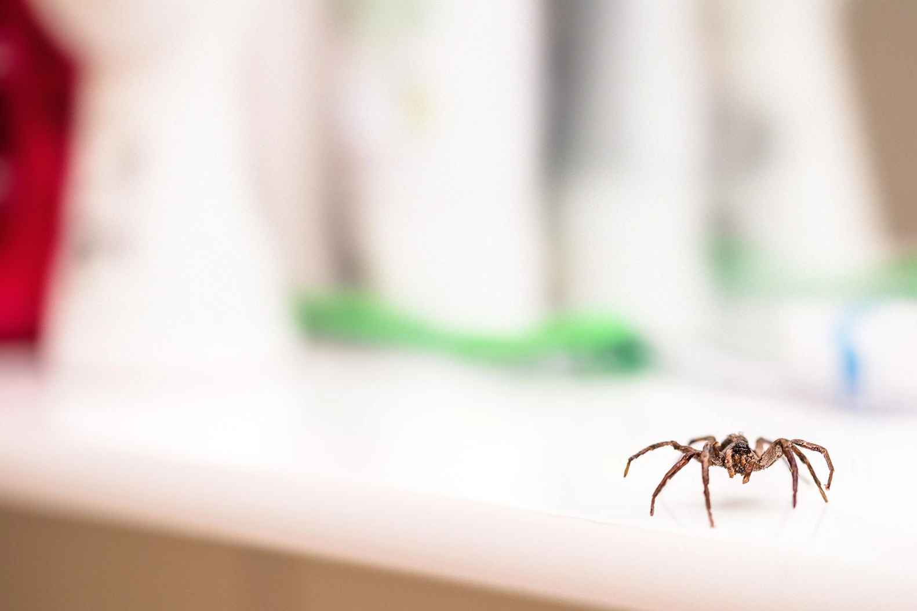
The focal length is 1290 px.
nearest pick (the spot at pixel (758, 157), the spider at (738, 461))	The spider at (738, 461)
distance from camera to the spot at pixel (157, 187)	34.2cm
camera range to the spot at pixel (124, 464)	27.4cm
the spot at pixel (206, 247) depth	34.7cm
